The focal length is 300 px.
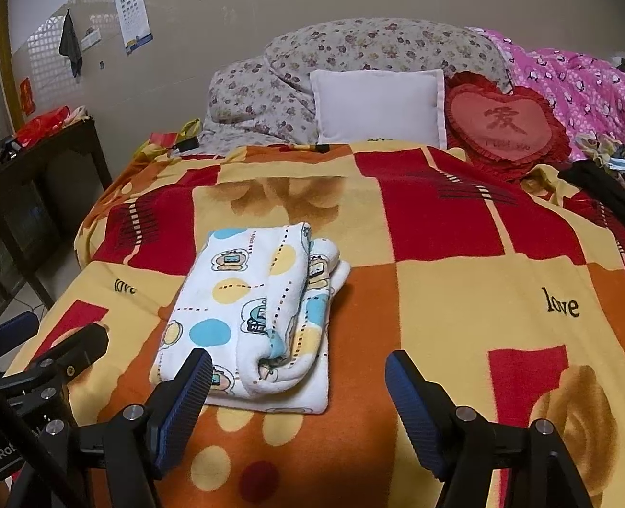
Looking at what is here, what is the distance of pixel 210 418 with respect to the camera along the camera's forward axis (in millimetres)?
192

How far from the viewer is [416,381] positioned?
87 mm

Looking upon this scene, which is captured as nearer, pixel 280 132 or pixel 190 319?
pixel 190 319

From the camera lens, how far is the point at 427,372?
207 mm

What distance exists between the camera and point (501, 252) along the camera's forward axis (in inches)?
10.31

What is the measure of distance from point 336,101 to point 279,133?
0.211 meters

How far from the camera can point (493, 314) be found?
233 millimetres

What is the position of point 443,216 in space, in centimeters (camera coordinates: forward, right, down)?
(30.0, 14.4, -4.3)

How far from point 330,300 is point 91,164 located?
74.85 inches

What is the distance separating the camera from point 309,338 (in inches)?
7.55

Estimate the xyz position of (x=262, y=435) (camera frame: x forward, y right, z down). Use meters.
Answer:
(0.180, -0.035, 0.130)

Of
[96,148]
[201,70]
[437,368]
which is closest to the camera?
[437,368]

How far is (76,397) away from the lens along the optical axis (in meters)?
0.199

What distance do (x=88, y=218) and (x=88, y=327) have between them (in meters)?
0.580

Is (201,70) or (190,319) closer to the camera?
(190,319)

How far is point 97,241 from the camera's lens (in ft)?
1.603

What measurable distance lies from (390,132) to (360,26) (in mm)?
424

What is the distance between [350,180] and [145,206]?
0.314m

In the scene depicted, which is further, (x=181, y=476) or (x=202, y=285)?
(x=202, y=285)

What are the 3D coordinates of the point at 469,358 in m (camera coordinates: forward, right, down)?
(0.210, 0.133, 0.085)

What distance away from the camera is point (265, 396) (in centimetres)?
18.9

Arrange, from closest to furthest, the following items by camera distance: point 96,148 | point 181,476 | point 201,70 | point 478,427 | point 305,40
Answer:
1. point 478,427
2. point 181,476
3. point 305,40
4. point 201,70
5. point 96,148

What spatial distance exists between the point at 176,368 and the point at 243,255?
106 millimetres
